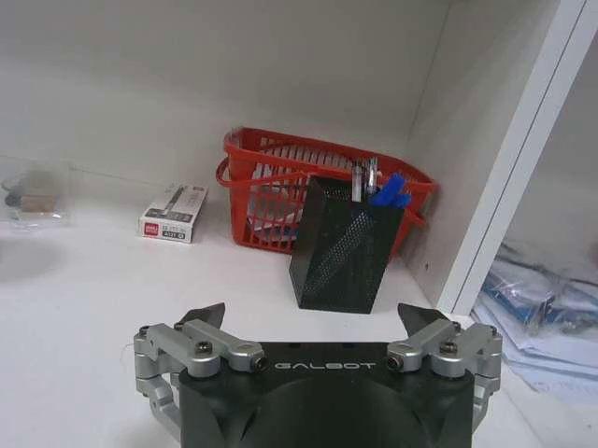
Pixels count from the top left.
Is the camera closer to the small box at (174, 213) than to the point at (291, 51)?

yes

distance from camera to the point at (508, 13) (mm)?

About 344 mm.

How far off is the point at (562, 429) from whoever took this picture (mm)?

I'd say 262 mm.

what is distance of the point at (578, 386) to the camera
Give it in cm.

Its depth is about 30.8 cm.

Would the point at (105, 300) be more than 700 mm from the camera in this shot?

no

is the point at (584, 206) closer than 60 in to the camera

yes

